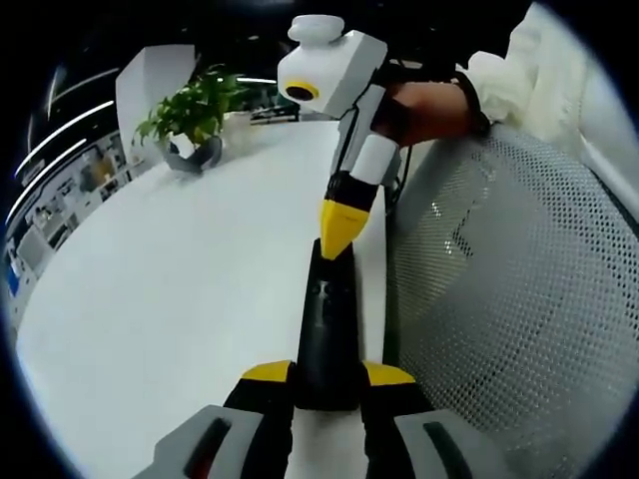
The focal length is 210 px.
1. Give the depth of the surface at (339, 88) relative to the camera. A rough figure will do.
11cm
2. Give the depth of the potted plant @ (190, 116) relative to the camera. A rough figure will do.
39cm
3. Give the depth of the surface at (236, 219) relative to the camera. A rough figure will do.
26cm
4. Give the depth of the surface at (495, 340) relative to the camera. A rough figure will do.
9cm
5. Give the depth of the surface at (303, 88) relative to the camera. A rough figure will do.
11cm
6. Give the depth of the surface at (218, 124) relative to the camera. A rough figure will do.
45cm
